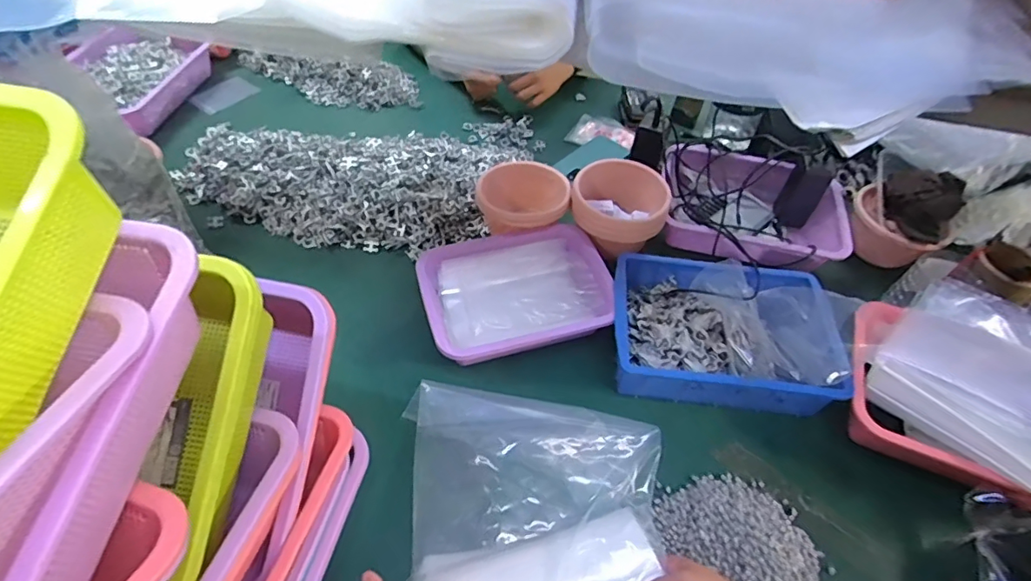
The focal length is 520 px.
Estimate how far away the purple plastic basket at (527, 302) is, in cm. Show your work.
Endpoints: (425, 314), (606, 267)
Real span: about 28.0 cm
Span in pixels = sqrt((606 - 425)^2 + (314 - 267)^2) = 187 px
Distance = focal length * real span / span in pixels = 520 * 28.0 / 187 = 77.9 cm
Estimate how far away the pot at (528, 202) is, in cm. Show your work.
Endpoints: (474, 198), (570, 198)
Real span: about 15.9 cm
Span in pixels = 570 - 474 = 96 px
Distance = focal length * real span / span in pixels = 520 * 15.9 / 96 = 86.1 cm
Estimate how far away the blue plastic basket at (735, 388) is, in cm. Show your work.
Endpoints: (613, 322), (844, 348)
Real span: about 33.5 cm
Span in pixels = sqrt((844 - 613)^2 + (348 - 322)^2) = 232 px
Distance = focal length * real span / span in pixels = 520 * 33.5 / 232 = 75.1 cm
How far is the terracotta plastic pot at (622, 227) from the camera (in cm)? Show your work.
Endpoints: (570, 199), (672, 199)
Real span: about 16.7 cm
Span in pixels = 672 - 570 = 102 px
Distance = focal length * real span / span in pixels = 520 * 16.7 / 102 = 85.1 cm
